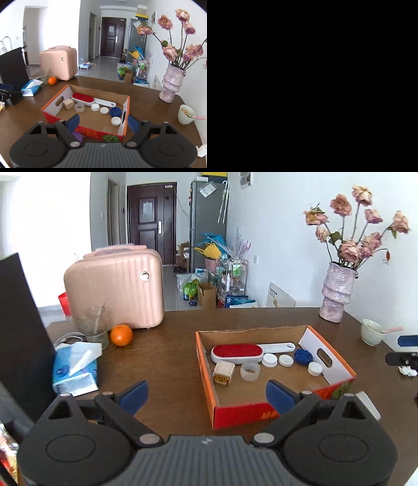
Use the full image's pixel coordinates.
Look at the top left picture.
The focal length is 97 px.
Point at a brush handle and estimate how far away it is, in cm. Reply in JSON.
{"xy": [104, 102], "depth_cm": 47.4}
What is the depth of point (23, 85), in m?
0.50
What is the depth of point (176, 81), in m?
0.44
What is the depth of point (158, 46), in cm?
138.3
